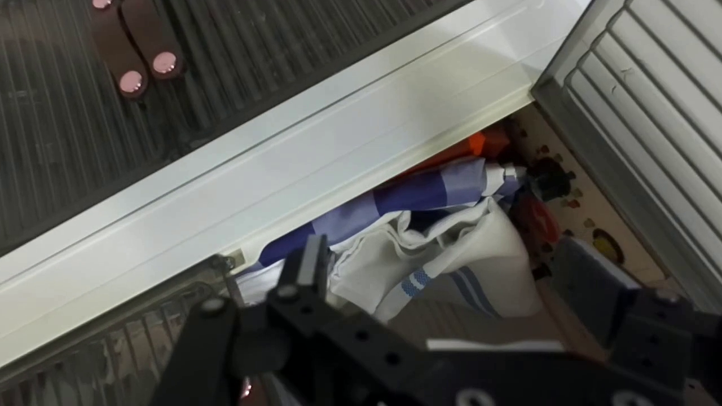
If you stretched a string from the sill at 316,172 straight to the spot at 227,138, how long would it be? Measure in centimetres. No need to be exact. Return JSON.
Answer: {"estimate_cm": 6}
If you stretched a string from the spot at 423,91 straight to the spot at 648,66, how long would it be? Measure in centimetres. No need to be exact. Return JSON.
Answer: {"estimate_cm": 10}
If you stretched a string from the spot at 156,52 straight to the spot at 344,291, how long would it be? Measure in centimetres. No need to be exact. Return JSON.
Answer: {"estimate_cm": 21}
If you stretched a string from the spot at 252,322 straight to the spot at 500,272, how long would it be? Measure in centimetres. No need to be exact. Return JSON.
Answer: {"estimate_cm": 25}
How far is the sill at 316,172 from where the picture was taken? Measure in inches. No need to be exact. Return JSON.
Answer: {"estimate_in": 9}
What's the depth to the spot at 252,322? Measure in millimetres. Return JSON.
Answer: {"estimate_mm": 110}
